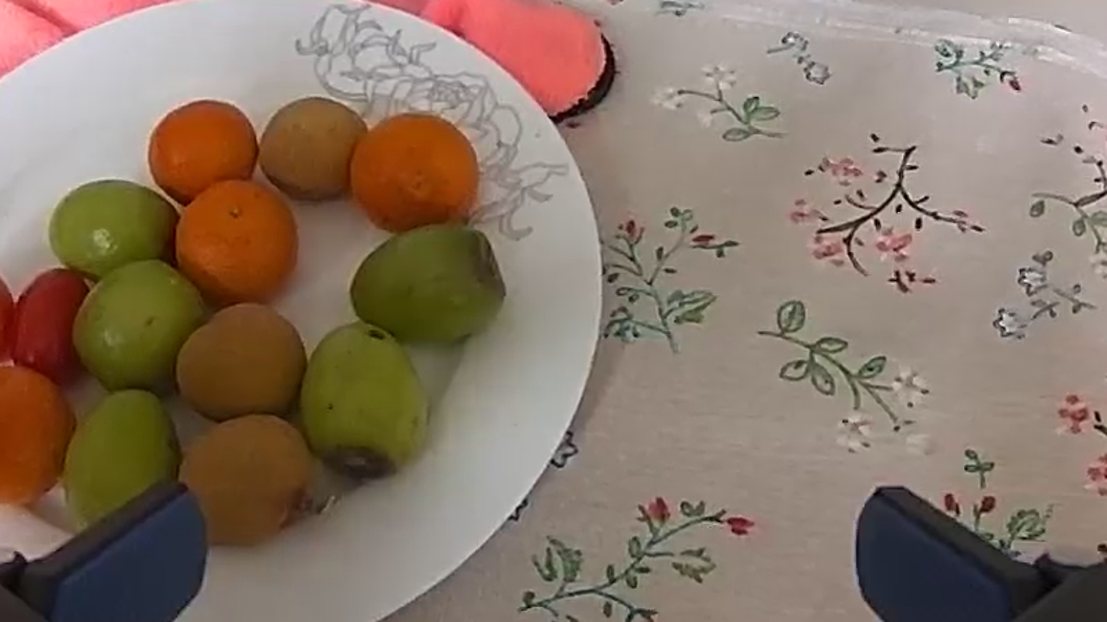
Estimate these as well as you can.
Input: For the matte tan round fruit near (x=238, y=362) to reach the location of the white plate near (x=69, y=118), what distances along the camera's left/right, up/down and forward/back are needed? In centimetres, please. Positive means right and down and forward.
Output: [-7.3, -6.4, 6.5]
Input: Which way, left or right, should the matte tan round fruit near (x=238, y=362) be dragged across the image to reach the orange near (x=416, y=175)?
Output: right
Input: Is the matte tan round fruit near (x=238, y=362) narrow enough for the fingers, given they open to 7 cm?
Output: yes
